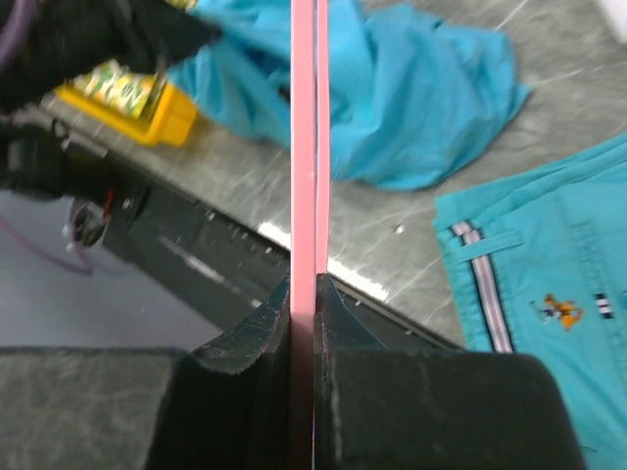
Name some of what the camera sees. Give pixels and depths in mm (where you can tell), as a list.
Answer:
- hanger (305, 147)
- t-shirt (411, 98): 315 mm

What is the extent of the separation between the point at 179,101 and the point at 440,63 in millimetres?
316

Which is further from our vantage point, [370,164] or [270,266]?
[270,266]

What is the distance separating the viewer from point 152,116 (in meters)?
0.539

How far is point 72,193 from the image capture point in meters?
0.520

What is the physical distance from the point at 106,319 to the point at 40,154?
23.9 centimetres

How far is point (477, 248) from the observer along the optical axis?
0.312 metres

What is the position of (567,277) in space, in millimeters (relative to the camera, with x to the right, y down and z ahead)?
(194, 35, 299)

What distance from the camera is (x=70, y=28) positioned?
0.279m

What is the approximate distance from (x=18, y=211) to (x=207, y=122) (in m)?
0.431

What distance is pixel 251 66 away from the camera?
0.392 metres

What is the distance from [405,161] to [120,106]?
421mm

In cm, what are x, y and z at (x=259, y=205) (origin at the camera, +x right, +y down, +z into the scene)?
(-7.4, -3.3, 45.9)

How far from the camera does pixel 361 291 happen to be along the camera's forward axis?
0.397 metres

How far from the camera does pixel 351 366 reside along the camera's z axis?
32 mm

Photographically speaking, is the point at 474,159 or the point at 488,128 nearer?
the point at 488,128

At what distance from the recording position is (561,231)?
30.0cm

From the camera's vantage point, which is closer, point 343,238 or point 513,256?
point 513,256
